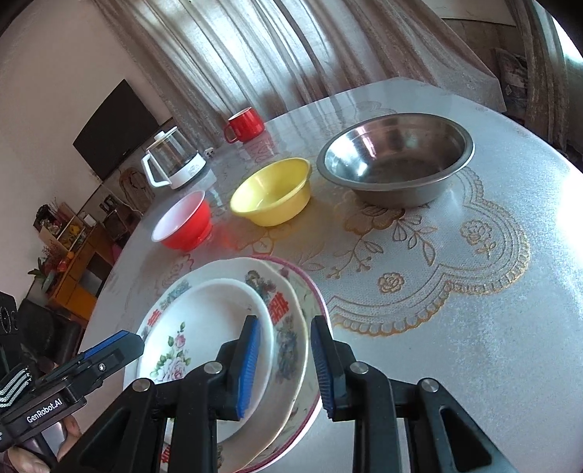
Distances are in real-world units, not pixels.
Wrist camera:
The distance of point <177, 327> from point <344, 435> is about 0.187 metres.
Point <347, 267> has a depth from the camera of 0.206 metres.
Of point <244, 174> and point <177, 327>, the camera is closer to point <177, 327>.
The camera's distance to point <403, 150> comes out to 0.253 metres.
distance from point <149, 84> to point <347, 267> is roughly 2.110 metres
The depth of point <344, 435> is 0.109 metres.
